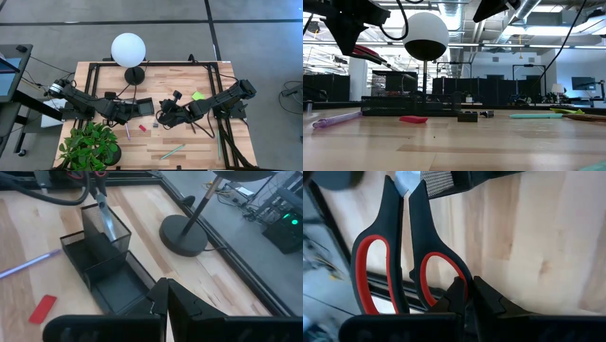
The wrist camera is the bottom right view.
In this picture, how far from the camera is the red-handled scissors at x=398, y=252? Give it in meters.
0.100 m.

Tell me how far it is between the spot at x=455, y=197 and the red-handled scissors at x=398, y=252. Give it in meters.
0.149 m.

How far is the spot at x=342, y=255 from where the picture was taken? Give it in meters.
0.397 m.

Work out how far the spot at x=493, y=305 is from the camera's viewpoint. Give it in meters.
0.065 m.

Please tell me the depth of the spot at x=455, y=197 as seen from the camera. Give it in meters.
0.219 m.

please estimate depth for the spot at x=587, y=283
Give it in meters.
0.208 m.

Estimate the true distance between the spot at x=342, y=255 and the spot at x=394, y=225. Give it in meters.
0.397 m.

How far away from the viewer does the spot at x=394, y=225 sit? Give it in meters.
0.096 m.

